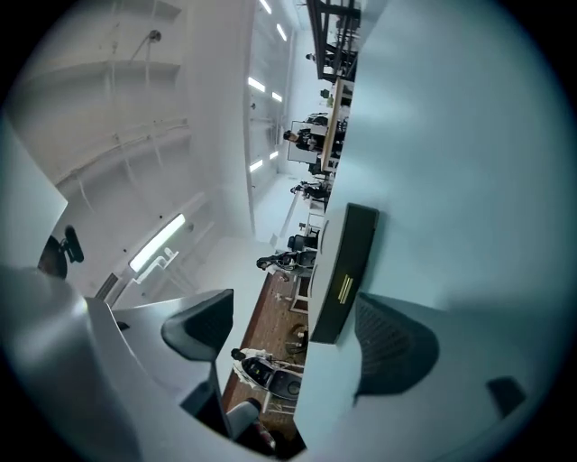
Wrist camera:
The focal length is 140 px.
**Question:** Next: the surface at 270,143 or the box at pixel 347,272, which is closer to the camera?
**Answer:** The box at pixel 347,272.

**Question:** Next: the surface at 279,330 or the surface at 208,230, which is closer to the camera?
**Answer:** The surface at 279,330.

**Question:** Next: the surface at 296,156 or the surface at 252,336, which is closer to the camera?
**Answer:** The surface at 252,336.

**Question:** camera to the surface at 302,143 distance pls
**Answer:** 2.28 meters.

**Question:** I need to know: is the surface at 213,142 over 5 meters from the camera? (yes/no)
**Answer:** No.

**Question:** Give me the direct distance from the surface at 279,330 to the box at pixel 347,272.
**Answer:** 2.87 meters.

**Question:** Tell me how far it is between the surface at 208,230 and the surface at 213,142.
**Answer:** 2.13 meters.

